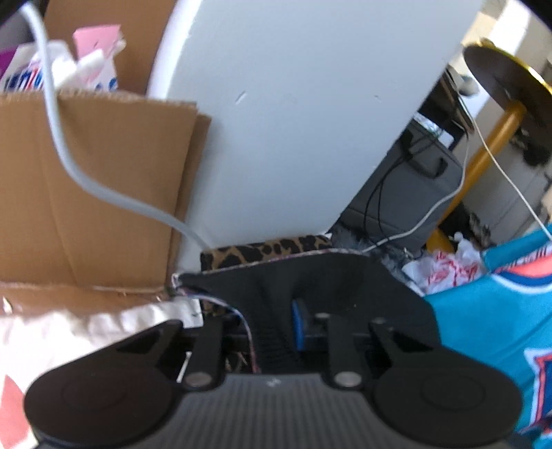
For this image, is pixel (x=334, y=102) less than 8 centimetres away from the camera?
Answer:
No.
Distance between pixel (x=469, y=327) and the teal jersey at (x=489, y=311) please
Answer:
3.4 centimetres.
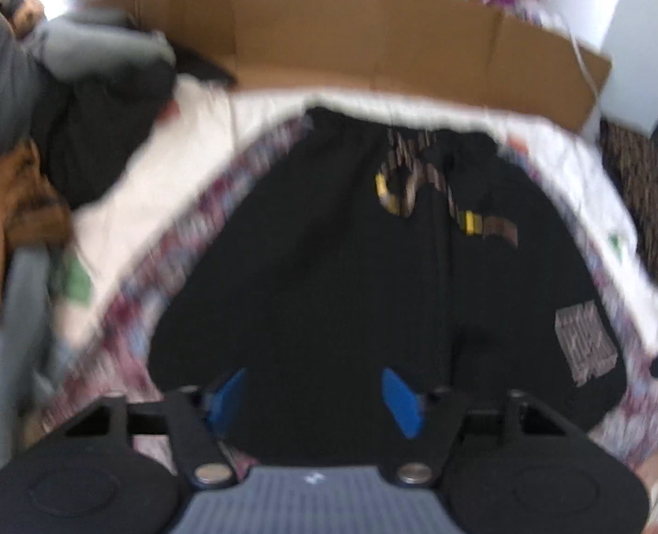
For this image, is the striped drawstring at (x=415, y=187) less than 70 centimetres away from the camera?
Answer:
Yes.
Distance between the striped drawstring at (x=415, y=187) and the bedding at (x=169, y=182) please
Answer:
28.7 centimetres.
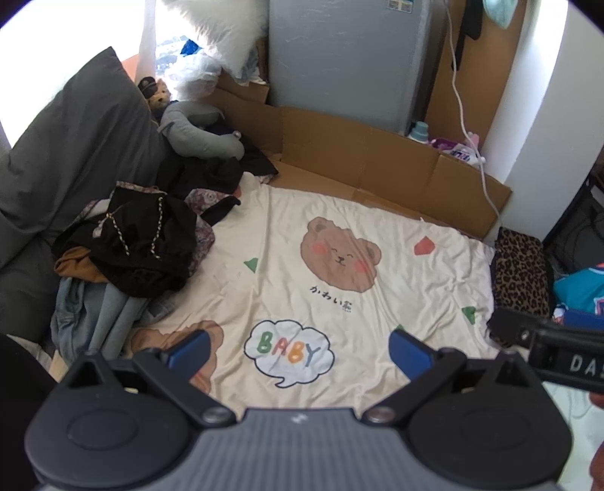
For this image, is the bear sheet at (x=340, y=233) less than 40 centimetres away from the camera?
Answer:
No.
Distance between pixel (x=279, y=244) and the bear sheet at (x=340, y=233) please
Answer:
16.5 centimetres.
